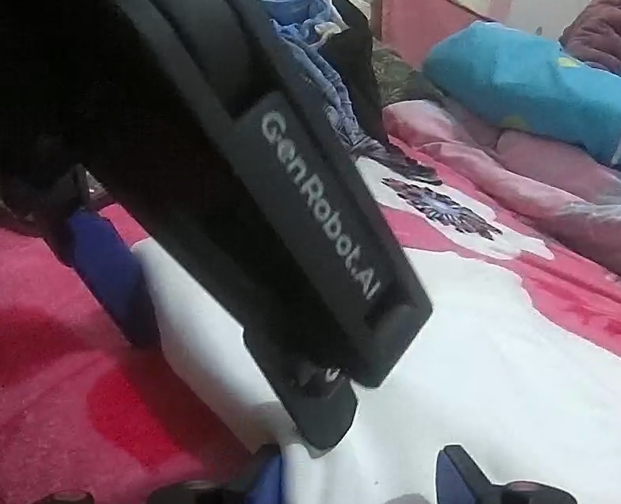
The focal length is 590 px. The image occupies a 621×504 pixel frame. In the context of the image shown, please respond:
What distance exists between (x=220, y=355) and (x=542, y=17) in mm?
2002

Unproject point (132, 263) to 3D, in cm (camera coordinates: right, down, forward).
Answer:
(-6.0, 0.3, 19.4)

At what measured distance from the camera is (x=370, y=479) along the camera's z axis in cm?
15.6

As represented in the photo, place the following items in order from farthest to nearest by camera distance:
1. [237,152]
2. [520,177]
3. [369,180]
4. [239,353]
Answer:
[520,177] > [369,180] > [239,353] > [237,152]

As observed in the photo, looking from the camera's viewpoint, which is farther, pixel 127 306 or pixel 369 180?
pixel 369 180

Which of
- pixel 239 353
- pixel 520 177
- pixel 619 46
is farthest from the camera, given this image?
pixel 619 46

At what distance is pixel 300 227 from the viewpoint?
3.29 inches

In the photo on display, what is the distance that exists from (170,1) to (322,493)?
12.3cm

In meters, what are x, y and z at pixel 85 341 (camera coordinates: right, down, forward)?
(-0.081, 0.030, 0.199)

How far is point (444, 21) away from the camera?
129.8 centimetres

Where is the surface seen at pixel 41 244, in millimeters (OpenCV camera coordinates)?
(-117, -6, 240)

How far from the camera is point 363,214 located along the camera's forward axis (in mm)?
89

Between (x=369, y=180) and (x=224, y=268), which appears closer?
(x=224, y=268)

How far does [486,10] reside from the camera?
1.519 metres

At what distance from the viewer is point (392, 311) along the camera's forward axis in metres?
0.097

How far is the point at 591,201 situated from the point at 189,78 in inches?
29.61

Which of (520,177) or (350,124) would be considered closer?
(350,124)

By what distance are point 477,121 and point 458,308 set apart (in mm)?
656

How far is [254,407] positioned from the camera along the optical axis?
162 mm

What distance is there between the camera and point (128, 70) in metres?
0.072

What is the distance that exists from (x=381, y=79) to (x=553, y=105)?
12.44 inches

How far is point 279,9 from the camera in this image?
68.7 cm

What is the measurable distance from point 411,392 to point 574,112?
2.220 ft
